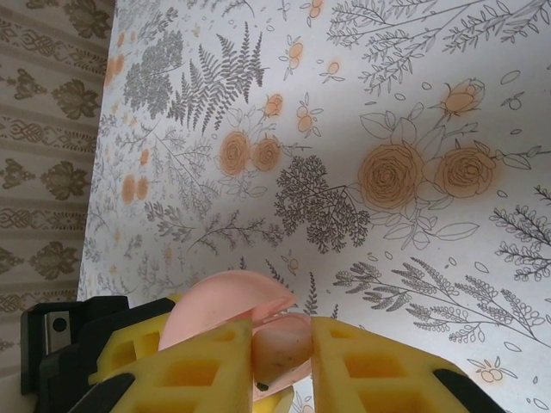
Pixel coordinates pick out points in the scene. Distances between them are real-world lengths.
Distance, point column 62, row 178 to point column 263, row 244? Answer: 48.5 cm
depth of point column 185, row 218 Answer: 34.5 cm
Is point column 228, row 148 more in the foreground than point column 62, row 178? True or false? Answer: true
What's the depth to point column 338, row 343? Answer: 7.4 cm
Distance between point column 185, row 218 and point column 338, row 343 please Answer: 29.3 cm
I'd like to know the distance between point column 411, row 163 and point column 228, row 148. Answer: 16.9 cm
